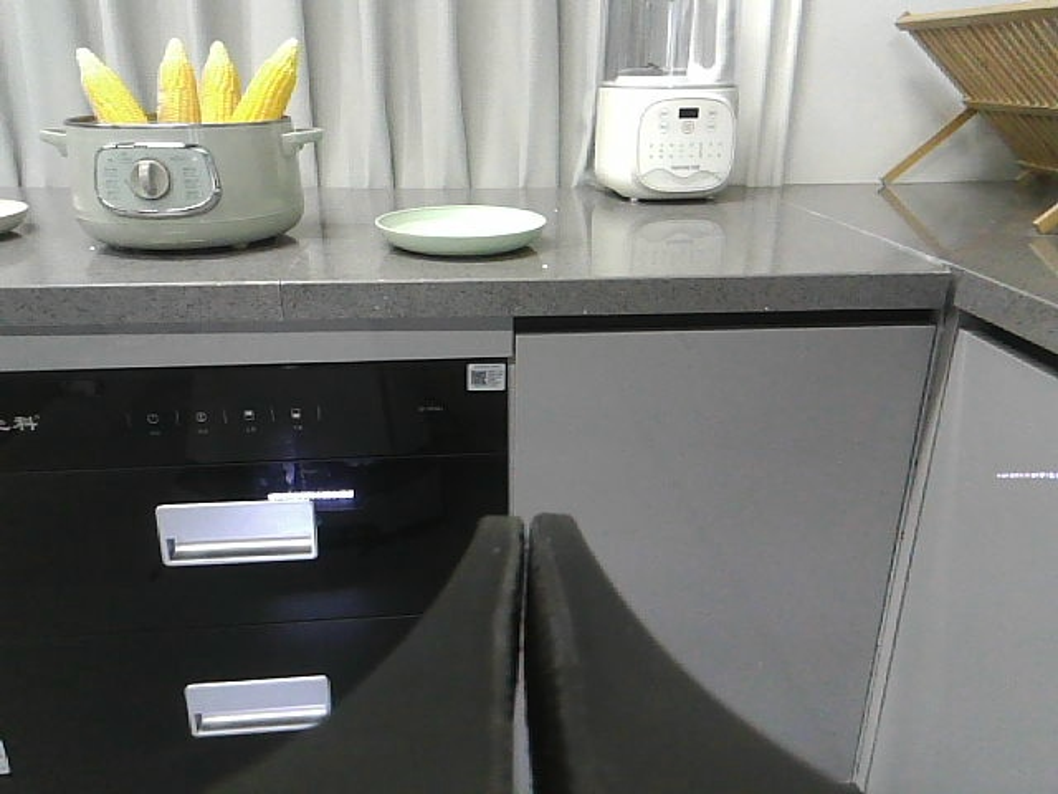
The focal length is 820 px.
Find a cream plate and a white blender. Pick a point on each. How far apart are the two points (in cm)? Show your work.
Cream plate: pixel (12, 210), depth ~ 99.0 cm
White blender: pixel (667, 108), depth ~ 120.0 cm
Offset across the image ~ 84.0 cm
Depth offset = 120.0 - 99.0 = 21.0 cm
Straight-line distance = sqrt(offset across the image**2 + depth offset**2) = sqrt(84.0**2 + 21.0**2) = 86.6 cm
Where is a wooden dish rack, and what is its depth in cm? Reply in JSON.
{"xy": [997, 50], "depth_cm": 117.1}
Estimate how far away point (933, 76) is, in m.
1.435
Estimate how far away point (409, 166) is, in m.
1.414
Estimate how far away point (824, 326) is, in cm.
88.4
